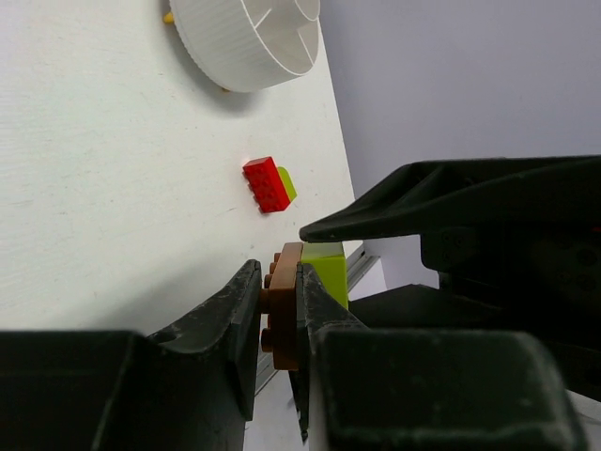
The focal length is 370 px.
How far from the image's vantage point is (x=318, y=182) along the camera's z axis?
58.8 cm

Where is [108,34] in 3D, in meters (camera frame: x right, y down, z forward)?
(-0.151, -0.159, 0.297)

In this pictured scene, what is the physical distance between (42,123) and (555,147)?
680 millimetres

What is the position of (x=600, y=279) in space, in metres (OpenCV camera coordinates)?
(0.115, 0.019, 0.137)

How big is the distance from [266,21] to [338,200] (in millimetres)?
354

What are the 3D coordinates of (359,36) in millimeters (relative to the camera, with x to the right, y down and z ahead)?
(120, -354, 671)

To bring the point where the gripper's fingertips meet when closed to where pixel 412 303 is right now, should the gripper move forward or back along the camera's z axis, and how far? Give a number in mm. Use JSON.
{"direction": "forward", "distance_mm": 30}

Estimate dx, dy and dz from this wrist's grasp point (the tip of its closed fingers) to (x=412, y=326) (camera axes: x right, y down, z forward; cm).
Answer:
(5.7, 2.5, 1.0)

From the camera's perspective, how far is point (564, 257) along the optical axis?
14.5cm

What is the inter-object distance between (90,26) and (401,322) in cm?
31.1

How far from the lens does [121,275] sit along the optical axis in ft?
0.957

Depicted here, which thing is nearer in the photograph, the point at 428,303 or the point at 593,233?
the point at 593,233

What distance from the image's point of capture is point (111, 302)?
11.12 inches

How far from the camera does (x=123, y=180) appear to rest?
0.300 m

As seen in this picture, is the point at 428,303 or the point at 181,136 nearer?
the point at 428,303

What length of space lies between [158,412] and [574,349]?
0.153m

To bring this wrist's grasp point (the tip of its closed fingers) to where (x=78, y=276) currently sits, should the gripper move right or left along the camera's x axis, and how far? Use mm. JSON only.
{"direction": "left", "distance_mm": 149}

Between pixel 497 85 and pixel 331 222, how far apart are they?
22.88 inches

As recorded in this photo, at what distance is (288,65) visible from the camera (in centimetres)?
38.4

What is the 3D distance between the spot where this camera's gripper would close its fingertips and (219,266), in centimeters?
24.8

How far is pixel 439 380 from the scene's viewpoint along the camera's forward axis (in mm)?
31

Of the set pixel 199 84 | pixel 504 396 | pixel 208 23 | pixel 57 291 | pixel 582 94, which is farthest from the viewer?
pixel 582 94

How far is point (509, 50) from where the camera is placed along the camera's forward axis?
22.64 inches

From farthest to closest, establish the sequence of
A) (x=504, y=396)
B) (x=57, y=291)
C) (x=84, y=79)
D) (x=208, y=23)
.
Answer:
(x=208, y=23) > (x=84, y=79) > (x=57, y=291) > (x=504, y=396)

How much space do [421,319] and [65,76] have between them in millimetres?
288

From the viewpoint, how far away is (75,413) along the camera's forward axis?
0.097ft

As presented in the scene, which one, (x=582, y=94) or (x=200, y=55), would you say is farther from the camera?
(x=582, y=94)
